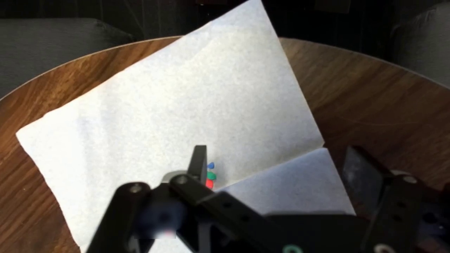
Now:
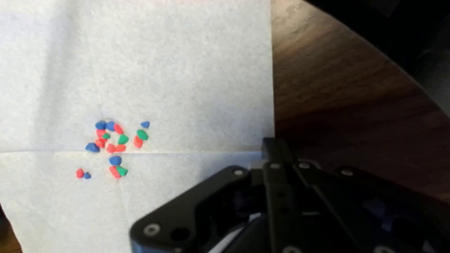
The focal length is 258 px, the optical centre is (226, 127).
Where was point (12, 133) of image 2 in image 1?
[82, 223]
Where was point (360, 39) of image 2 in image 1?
[324, 46]
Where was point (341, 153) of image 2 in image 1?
[350, 134]
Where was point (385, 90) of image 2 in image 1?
[360, 73]
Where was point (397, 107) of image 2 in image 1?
[375, 82]
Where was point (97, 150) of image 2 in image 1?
hidden
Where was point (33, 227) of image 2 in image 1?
out of view
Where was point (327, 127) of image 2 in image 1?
[330, 119]
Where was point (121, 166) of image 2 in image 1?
hidden
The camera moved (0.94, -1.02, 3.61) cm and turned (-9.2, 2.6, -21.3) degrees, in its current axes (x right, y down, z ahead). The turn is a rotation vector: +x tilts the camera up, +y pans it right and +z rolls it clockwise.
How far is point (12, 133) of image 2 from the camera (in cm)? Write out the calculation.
Match in image 1: (82, 223)
Lens distortion: small
Without the rotation = (82, 223) rotated by (9.2, -2.6, 21.3) degrees = (53, 121)
Disparity in x = 53 - 12 = 41 px
Pixels from centre = 53 - 226 = -173 px
Depth = (focal length · move right - pixels from centre · move ahead) / disparity = (258 · 0.94 - (-173) · 3.61) / 41 = (242.52 - (-624.53)) / 41 = 867.05 / 41 = 21.1 cm
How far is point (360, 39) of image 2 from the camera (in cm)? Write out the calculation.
Match in image 1: (324, 46)
Lens distortion: small
Without the rotation = (324, 46) rotated by (9.2, -2.6, 21.3) degrees = (347, 42)
Disparity in x = 347 - 360 = -13 px
Pixels from centre = 347 - 226 = 121 px
Depth = (focal length · move right - pixels from centre · move ahead) / disparity = (258 · 0.94 - 121 · 3.61) / (-13) = (242.52 - 436.81) / (-13) = -194.29 / (-13) = 14.9 cm
